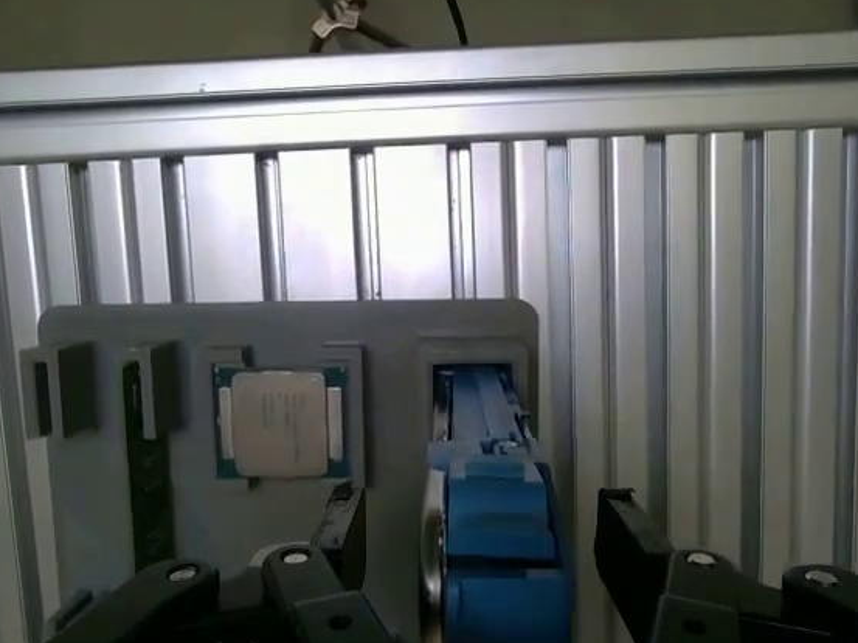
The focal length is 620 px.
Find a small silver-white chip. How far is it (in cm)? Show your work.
Position in the image: (280, 406)
Opposite edges: (278, 371), (278, 477)
Span in pixels = 477 - 371 = 106 px
Physical span: about 4.2 cm
Distance from the camera = focal length * physical span / span in pixels = 620 * 4.2 / 106 = 24.6 cm
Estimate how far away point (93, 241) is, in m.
0.255
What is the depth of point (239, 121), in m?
0.249
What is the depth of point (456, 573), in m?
0.105
